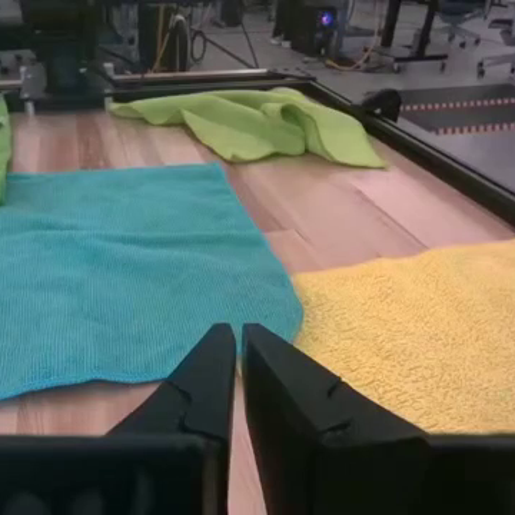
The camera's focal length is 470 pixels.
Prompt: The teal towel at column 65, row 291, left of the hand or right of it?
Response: Left.

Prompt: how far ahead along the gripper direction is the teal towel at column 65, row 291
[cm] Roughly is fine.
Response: About 19 centimeters.

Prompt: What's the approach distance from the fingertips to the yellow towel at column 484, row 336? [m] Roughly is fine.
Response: About 0.15 meters.

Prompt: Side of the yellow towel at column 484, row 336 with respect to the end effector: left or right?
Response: Right.

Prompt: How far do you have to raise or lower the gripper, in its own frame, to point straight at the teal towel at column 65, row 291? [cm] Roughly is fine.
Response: Down by 8 centimeters.

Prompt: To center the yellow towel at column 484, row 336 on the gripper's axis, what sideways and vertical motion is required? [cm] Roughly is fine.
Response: Right by 17 centimeters / down by 9 centimeters.

